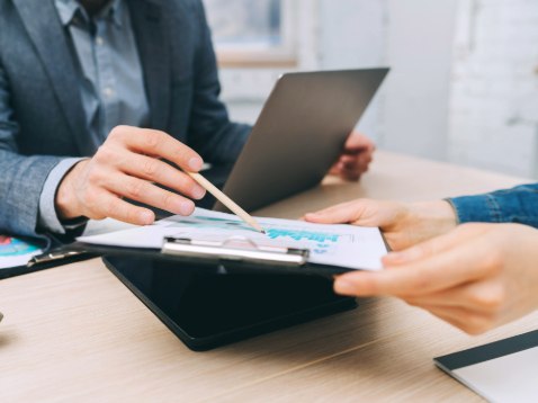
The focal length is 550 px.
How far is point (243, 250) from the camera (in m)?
0.39
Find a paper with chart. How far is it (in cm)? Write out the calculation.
Pixel: (276, 231)
Opposite edges: (80, 238), (384, 244)
Size in the image = √((384 − 80)² + (244 − 238)²) = 304 px
Real size ≈ 25.4 cm
Distance from the camera = focal length × real size / size in the image = 550 × 25.4 / 304 = 46.0 cm
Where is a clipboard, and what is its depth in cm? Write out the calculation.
Pixel: (220, 257)
Opposite edges: (64, 248), (391, 250)
Size in the image = √((391 − 64)² + (250 − 248)²) = 327 px
Real size ≈ 23.0 cm
Distance from the camera = focal length × real size / size in the image = 550 × 23.0 / 327 = 38.7 cm
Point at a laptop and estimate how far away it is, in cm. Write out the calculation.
Pixel: (298, 135)
Opposite edges: (226, 209), (384, 68)
Size in the image = √((384 − 226)² + (209 − 68)²) = 212 px
Real size ≈ 25.7 cm
Distance from the camera = focal length × real size / size in the image = 550 × 25.7 / 212 = 66.7 cm
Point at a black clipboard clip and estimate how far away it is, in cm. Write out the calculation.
Pixel: (234, 250)
Opposite edges: (162, 244), (307, 257)
Size in the image = √((307 − 162)² + (257 − 244)²) = 146 px
Real size ≈ 10.3 cm
Distance from the camera = focal length × real size / size in the image = 550 × 10.3 / 146 = 38.8 cm
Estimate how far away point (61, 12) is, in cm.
85.1
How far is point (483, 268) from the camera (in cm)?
36.4
